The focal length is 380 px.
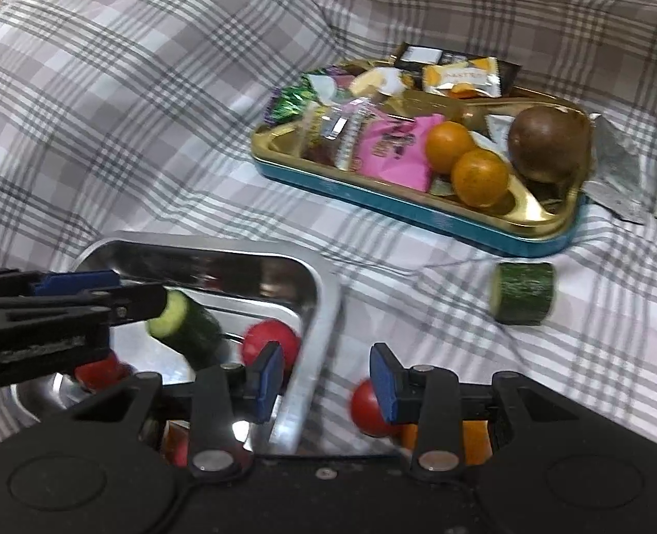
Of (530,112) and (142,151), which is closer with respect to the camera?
(530,112)

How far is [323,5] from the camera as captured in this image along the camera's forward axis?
0.397 metres

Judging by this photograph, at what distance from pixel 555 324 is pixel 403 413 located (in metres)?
0.167

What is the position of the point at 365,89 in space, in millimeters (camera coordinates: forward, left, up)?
(339, -36, 170)

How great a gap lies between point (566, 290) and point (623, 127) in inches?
8.43

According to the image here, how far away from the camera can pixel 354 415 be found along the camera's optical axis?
0.186m

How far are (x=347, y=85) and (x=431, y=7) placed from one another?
14.2 centimetres

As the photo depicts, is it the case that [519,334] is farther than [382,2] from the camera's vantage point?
No

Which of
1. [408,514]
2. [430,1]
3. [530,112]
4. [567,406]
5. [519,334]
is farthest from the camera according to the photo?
[430,1]

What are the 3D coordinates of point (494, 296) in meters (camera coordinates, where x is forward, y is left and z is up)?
(0.211, -0.097, -0.018)

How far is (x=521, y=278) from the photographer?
7.81 inches

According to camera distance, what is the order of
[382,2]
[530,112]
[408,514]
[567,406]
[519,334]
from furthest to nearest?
[382,2] > [530,112] > [519,334] > [567,406] > [408,514]

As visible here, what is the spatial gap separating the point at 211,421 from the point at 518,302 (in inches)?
7.21

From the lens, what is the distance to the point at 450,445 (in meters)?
0.061

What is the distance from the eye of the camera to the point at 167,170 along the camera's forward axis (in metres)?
0.371

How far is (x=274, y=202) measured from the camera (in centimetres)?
33.6

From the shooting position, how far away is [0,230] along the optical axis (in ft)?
0.967

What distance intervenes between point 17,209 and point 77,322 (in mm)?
319

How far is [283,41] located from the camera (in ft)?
1.303

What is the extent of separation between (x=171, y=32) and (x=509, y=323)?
1.368 ft

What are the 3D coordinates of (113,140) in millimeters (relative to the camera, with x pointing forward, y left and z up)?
(335, 222, 129)

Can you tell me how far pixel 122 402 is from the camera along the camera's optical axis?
75 millimetres
